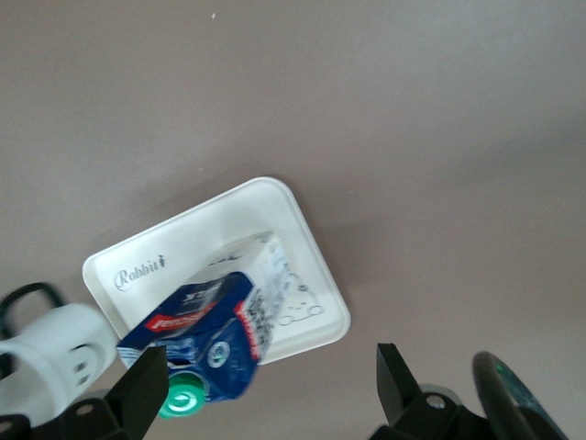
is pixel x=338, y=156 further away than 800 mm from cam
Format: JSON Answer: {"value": false}
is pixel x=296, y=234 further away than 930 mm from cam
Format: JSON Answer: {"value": false}
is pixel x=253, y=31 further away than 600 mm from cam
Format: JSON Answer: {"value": false}
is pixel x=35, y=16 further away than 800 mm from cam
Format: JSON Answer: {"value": false}
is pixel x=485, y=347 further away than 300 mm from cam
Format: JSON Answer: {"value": true}
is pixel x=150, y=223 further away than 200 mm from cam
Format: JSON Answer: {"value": true}
